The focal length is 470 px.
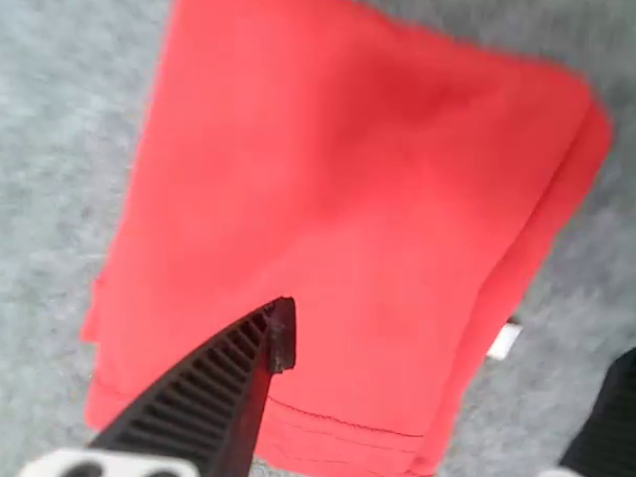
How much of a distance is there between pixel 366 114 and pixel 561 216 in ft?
0.26

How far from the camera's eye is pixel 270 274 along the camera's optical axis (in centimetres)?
18.4

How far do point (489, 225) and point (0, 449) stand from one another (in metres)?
0.27

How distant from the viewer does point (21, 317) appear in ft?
0.75

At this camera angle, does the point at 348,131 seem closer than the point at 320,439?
Yes

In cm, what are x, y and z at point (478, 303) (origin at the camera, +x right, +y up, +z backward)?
(6.2, -2.5, -18.1)

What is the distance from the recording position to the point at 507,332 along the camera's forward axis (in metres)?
0.18

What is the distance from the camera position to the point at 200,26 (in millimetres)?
179

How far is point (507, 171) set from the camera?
165 mm

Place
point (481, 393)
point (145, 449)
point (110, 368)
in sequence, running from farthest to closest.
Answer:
point (110, 368) > point (481, 393) > point (145, 449)

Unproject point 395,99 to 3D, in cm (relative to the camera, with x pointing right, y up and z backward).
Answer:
(2.8, 5.0, -16.8)

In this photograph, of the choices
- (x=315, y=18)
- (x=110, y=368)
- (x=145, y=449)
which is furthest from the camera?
(x=110, y=368)

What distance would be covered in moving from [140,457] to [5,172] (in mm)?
192

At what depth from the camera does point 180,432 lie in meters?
0.08

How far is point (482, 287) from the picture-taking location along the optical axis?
0.587 ft

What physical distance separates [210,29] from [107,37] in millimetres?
47

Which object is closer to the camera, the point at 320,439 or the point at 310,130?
the point at 310,130

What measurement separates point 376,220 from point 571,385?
0.10m

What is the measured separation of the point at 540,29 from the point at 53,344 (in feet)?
0.80

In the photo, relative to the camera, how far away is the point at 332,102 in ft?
0.56

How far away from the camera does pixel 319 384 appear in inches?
7.96

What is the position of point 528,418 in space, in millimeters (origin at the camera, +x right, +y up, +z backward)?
(84, -71, -187)
